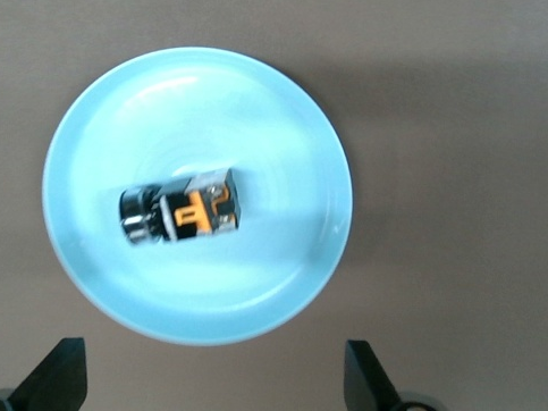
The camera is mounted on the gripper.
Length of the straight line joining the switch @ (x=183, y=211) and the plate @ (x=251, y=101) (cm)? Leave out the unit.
7.6
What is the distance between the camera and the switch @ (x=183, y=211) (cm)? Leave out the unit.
24.4
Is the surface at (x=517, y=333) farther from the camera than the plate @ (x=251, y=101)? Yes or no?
yes
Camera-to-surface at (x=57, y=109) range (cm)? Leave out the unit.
25.9
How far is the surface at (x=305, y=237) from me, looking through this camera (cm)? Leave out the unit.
28.4
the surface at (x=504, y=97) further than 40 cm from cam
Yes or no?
no
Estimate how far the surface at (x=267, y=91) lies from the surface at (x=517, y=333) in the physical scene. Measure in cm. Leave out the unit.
24.0
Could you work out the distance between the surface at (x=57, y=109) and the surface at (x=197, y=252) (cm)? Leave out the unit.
12.5
